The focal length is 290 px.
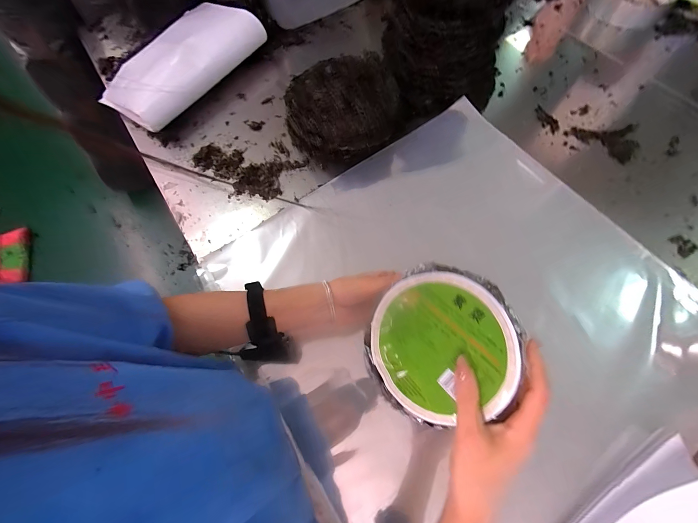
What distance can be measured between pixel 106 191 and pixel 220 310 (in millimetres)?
1390

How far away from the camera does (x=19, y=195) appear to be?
1.392 metres

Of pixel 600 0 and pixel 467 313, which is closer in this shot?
pixel 467 313

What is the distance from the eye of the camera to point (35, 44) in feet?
2.706

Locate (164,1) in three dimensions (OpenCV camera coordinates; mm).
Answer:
(-433, -612, 693)

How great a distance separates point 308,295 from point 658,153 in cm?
69.6

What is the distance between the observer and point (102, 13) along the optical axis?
0.878 m

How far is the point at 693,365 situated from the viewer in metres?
0.411

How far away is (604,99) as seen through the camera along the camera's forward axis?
0.609 metres

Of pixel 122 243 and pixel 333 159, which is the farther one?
pixel 122 243

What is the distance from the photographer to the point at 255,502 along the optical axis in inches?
8.84

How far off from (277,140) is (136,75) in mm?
404

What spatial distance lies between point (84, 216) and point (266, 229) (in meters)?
1.477

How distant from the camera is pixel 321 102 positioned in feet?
1.761

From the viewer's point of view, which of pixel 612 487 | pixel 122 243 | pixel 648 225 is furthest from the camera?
pixel 122 243

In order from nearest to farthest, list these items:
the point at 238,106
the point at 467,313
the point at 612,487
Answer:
the point at 467,313 < the point at 612,487 < the point at 238,106

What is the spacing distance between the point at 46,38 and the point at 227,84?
2.090 feet

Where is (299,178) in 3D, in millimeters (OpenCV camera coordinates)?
(-95, -157, 562)

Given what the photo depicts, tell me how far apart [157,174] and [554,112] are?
0.805 meters

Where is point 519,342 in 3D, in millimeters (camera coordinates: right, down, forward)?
(153, 72, 264)

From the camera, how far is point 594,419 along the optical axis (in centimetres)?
42.6

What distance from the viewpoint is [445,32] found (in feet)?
1.642
